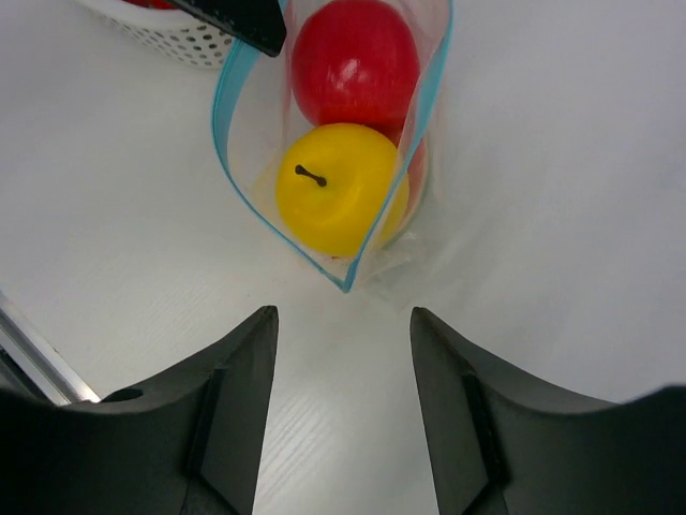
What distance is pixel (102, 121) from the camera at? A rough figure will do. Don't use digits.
thirteen inches

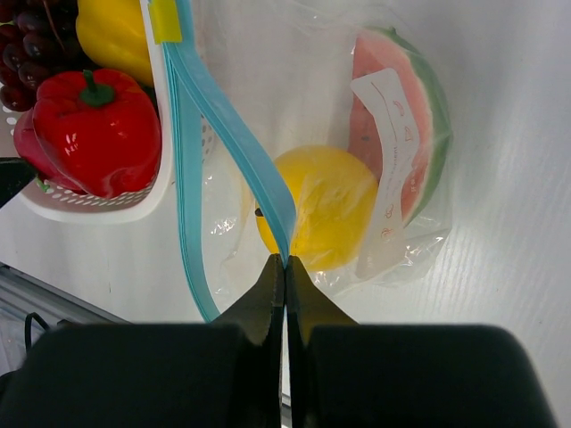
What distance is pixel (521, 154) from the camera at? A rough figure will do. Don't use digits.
nine inches

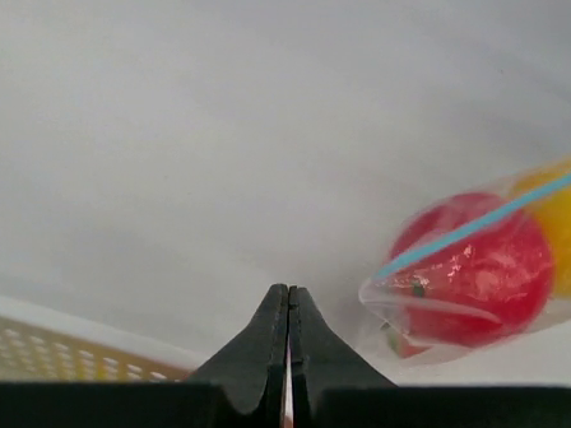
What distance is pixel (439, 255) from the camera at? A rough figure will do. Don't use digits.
nine inches

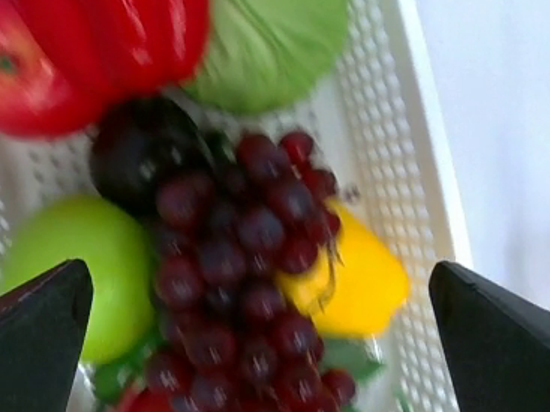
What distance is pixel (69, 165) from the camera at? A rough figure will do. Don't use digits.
thirteen inches

